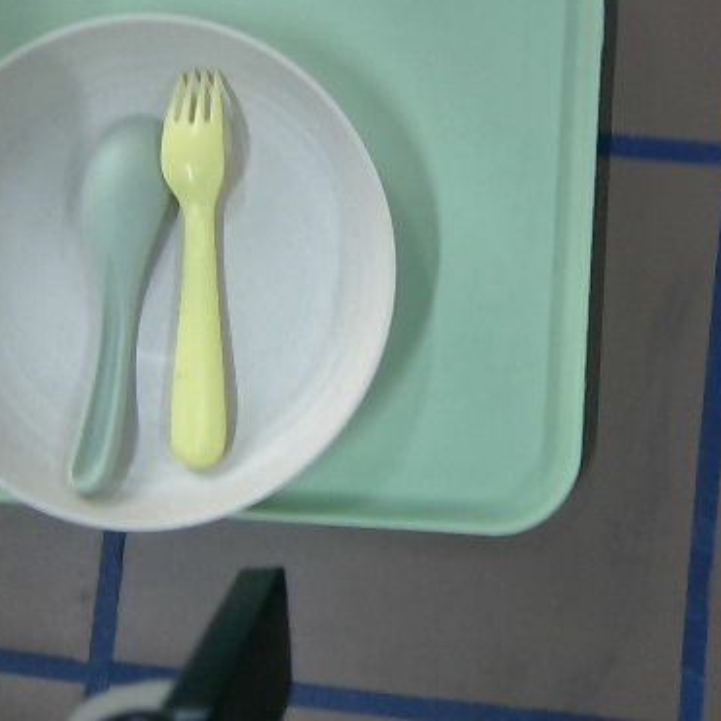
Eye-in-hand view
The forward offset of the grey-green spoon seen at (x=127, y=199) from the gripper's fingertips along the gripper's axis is 0.21 meters.
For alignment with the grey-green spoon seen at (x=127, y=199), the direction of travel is left.
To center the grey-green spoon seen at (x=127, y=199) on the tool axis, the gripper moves 0.16 meters left and 0.06 meters up.
